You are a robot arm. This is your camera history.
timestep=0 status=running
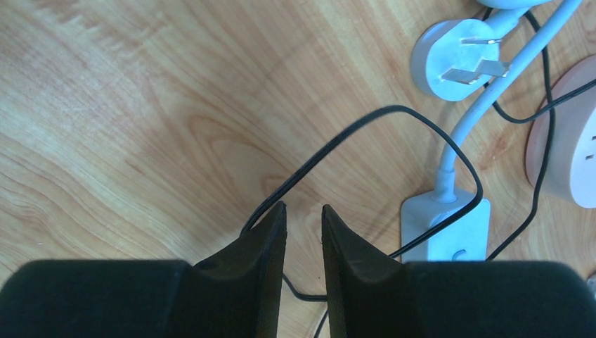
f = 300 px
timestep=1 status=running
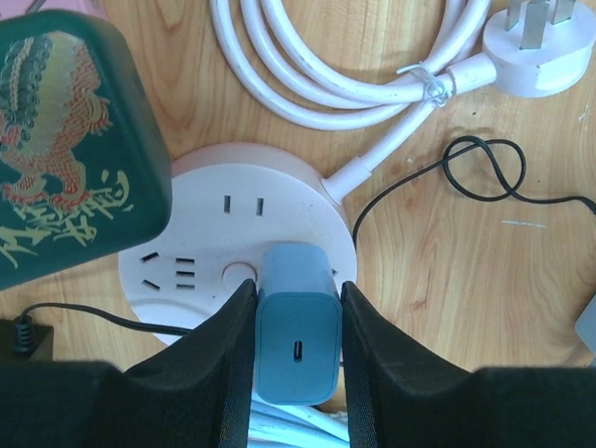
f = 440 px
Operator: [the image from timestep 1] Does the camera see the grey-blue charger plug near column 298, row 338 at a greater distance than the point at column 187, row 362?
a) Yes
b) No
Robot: a
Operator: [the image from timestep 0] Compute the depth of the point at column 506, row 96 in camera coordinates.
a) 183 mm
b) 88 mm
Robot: a
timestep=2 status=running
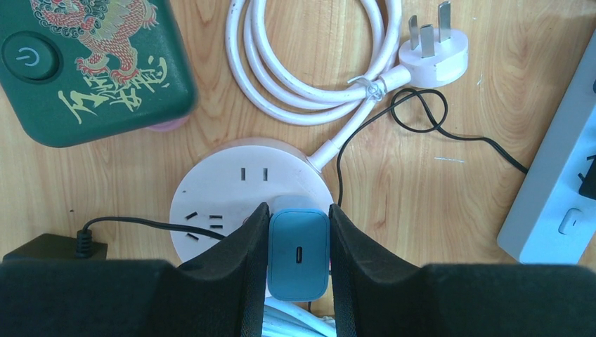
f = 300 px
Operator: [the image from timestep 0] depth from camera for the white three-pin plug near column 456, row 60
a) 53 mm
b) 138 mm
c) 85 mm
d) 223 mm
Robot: b
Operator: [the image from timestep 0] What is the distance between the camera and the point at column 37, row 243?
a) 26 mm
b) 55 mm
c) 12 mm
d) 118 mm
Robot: d
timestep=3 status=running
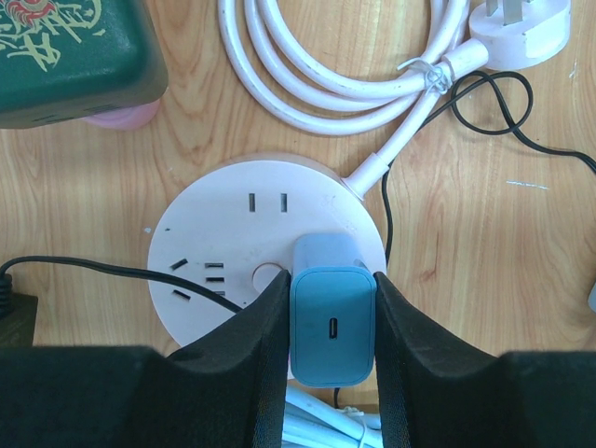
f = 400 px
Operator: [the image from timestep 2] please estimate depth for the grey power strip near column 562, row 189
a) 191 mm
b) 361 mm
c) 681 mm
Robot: a
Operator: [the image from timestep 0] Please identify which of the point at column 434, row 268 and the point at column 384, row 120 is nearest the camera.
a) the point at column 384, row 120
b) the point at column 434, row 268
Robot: b
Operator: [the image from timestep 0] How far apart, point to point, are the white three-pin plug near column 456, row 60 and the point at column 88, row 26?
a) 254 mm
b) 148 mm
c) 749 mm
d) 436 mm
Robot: b
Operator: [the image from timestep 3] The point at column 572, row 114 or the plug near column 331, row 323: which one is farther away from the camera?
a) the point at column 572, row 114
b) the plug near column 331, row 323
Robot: a
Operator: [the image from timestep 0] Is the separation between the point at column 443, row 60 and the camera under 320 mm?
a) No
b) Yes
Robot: b
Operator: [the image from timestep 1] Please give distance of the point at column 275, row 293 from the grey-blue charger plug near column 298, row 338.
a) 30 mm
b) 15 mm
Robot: b
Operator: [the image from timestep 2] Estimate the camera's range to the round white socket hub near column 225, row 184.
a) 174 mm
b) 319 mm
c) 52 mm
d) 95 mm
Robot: a
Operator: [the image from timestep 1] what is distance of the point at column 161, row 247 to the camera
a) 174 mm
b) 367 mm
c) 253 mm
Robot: a
